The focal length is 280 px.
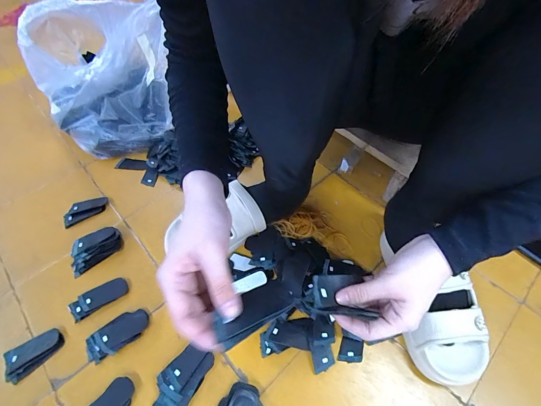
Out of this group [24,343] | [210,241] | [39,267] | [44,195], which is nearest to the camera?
[210,241]

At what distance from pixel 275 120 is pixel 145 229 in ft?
1.164

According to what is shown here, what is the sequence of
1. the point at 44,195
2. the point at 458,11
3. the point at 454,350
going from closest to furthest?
1. the point at 458,11
2. the point at 454,350
3. the point at 44,195

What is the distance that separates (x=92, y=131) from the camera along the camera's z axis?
61.1 centimetres

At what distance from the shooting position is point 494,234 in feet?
0.855

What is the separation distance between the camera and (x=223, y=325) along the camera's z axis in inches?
8.88

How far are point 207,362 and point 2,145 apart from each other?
73.4cm

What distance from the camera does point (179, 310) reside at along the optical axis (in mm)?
227

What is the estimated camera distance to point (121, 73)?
600 mm

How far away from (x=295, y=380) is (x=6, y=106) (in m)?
1.012

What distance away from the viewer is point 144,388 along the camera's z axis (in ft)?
1.283

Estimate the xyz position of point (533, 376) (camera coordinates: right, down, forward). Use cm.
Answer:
(37.2, 24.6, 40.1)

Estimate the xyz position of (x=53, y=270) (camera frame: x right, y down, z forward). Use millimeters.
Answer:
(-383, 119, 502)

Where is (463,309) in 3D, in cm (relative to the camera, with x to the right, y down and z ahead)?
(26.8, 14.8, 39.4)

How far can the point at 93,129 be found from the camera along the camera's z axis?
0.610m

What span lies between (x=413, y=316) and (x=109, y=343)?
0.415m

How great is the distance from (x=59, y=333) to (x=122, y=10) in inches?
23.40

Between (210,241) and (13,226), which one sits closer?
(210,241)

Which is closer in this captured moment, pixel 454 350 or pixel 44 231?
pixel 454 350

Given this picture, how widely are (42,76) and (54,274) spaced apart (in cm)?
36.2

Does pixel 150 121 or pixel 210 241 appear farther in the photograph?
pixel 150 121

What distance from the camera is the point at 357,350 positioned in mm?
420

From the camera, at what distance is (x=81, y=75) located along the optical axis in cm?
58.6
